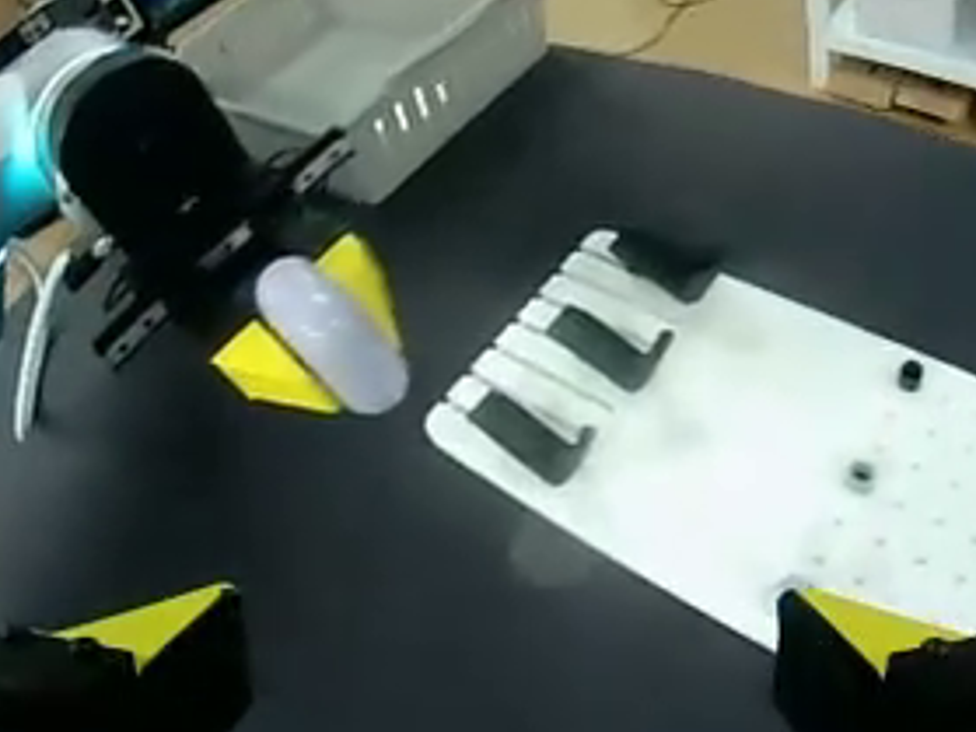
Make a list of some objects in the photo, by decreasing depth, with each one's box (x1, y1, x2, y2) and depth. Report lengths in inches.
- black plastic clip: [609, 231, 721, 305], 14.2 in
- black plastic clip: [546, 305, 675, 392], 13.9 in
- black plastic clip: [469, 389, 595, 487], 13.1 in

